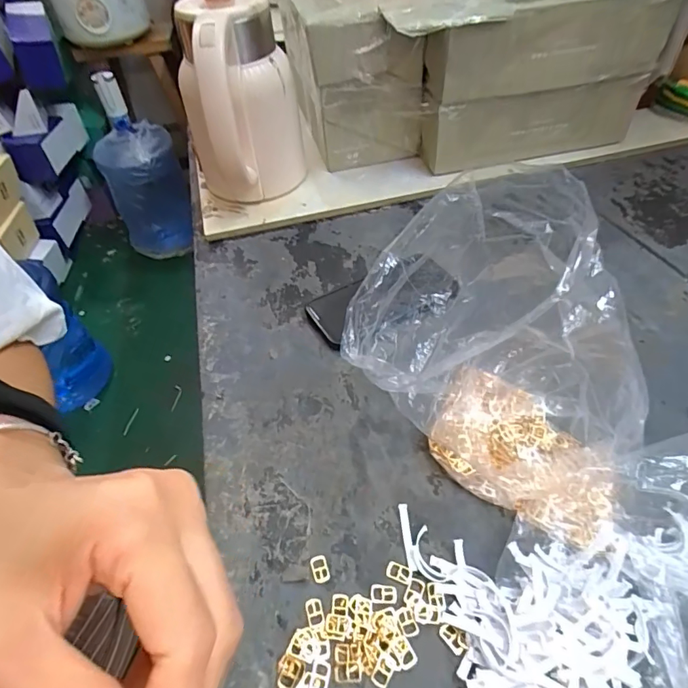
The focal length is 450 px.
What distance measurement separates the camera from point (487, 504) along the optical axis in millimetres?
365

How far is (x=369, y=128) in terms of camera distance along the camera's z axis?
0.64m

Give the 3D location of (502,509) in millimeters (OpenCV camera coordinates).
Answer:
(126, 132, 360)

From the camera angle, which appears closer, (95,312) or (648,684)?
(648,684)

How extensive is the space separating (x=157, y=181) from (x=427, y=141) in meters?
1.23

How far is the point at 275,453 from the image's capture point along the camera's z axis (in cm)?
40.4

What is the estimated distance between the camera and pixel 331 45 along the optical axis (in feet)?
1.85

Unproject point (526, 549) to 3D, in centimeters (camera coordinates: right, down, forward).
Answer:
(13.4, 15.0, 33.1)

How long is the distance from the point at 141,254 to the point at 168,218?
239mm

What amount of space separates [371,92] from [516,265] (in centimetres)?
41.8

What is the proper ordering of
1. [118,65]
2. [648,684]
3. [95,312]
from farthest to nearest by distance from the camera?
[118,65]
[95,312]
[648,684]

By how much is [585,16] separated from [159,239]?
1519 mm

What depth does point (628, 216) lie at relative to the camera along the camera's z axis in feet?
1.93

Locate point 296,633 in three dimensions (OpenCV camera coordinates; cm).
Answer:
(-3.3, 19.9, 31.1)

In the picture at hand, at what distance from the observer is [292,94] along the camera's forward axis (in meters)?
0.59

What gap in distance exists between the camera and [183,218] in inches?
63.54

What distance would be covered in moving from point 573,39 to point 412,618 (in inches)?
25.37

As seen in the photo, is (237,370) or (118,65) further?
(118,65)

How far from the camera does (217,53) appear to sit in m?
0.48

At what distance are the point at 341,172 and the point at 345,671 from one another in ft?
2.01

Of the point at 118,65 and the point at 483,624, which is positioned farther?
the point at 118,65

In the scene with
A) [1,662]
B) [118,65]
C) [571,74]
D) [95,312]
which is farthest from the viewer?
[118,65]

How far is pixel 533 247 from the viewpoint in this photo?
0.27m
